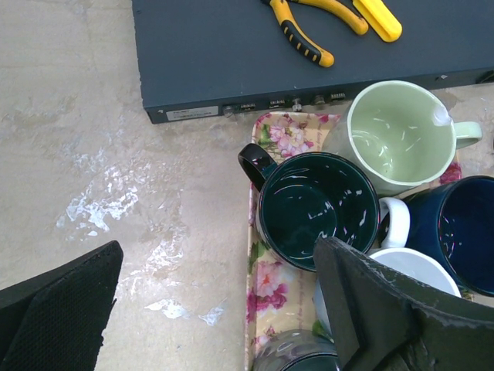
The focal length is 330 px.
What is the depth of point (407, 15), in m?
0.331
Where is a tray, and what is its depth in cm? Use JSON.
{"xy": [289, 134], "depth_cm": 34.1}
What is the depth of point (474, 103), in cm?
36.7
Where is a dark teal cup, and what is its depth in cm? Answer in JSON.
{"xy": [319, 204], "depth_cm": 31.3}
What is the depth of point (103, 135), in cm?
33.2
